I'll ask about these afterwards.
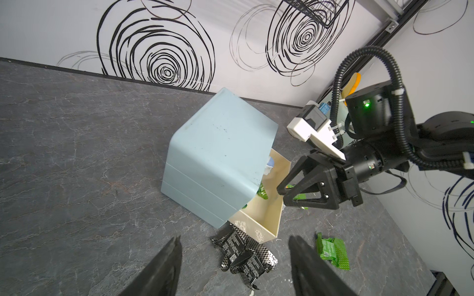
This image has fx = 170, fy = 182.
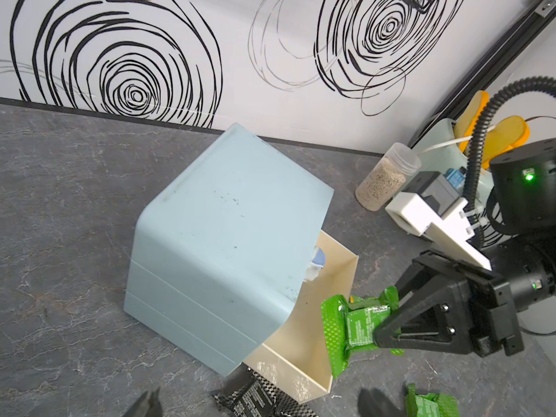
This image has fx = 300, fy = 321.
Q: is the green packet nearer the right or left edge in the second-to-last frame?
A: right
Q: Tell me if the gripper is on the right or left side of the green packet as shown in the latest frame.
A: left
